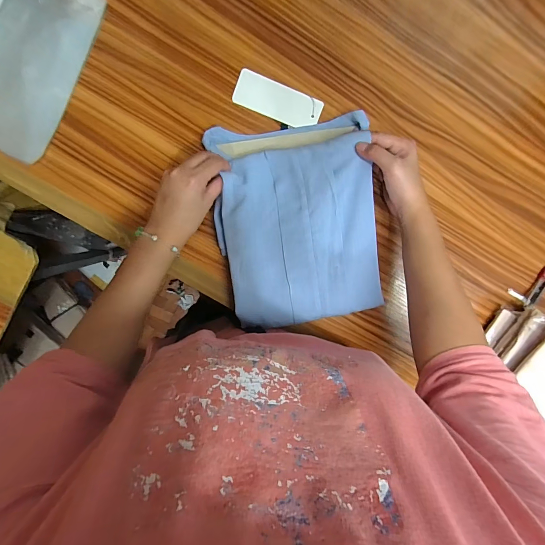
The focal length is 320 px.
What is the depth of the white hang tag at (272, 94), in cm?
43.0
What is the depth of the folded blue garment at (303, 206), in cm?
43.5
